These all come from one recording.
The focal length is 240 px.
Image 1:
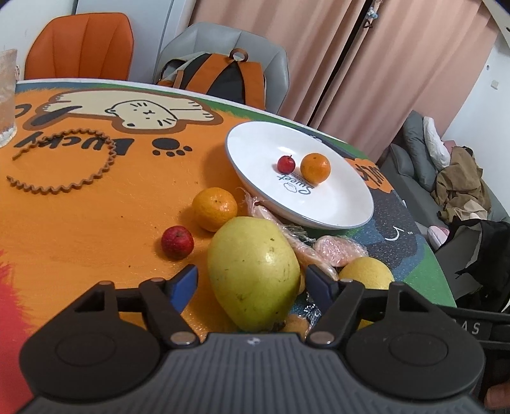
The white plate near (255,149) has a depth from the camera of 0.31 m.
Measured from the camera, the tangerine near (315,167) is 0.31 m away.
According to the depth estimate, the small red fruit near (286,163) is 0.31 m from the camera.
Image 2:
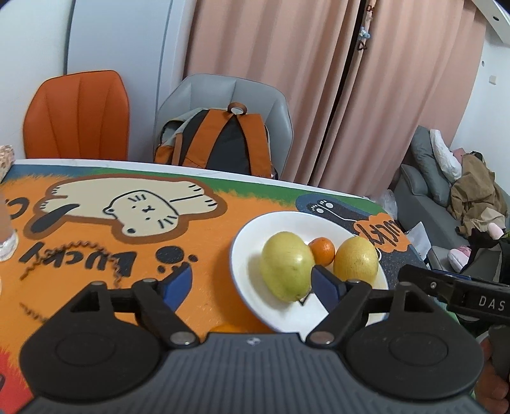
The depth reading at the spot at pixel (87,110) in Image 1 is 0.28 m.
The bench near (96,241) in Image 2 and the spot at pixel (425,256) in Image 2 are 1.66 m apart.
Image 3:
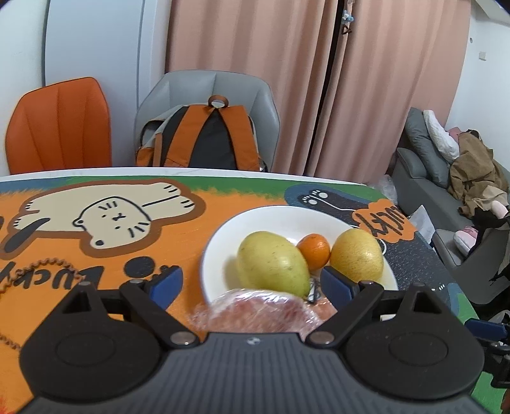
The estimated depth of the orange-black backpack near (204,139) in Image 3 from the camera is 0.63 m.
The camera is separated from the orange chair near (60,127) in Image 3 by 0.66 m.
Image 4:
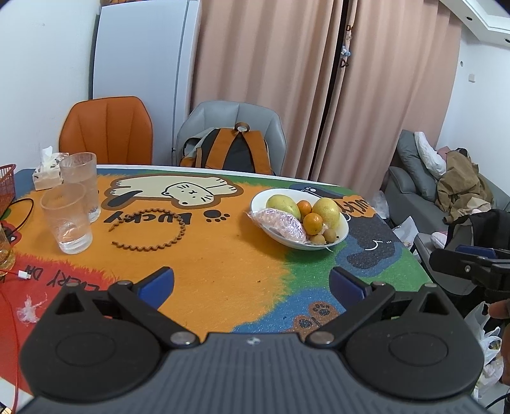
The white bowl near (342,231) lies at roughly 0.45 m from the camera.
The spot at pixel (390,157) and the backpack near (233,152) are 1.77 m apart.
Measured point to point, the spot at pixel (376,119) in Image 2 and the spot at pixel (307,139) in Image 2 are 0.58 m apart.
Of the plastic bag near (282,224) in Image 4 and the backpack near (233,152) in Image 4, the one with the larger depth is the backpack.
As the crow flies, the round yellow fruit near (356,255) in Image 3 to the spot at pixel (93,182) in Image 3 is 0.42 m.
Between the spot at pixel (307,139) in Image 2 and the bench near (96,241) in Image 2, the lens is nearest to the bench near (96,241) in Image 2.
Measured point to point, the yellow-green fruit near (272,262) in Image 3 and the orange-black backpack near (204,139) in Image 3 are 0.52 m apart.
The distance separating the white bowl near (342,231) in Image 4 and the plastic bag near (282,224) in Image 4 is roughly 0.14 m.
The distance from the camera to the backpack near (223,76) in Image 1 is 0.65 m.
